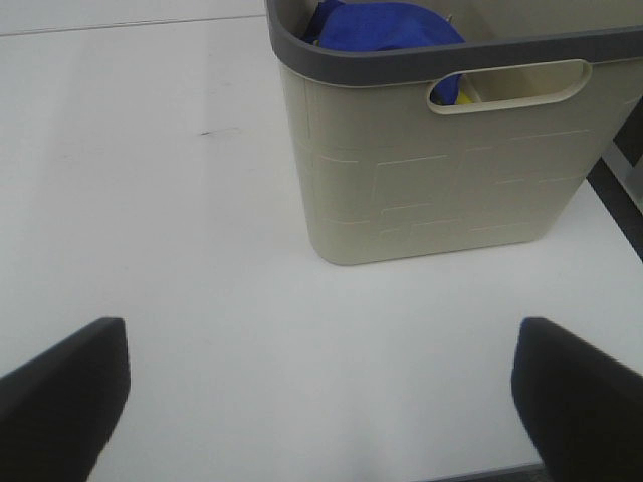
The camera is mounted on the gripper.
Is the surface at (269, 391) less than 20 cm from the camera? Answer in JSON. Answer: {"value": false}
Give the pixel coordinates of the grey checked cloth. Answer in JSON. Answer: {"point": null}
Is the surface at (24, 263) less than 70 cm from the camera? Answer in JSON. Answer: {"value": true}
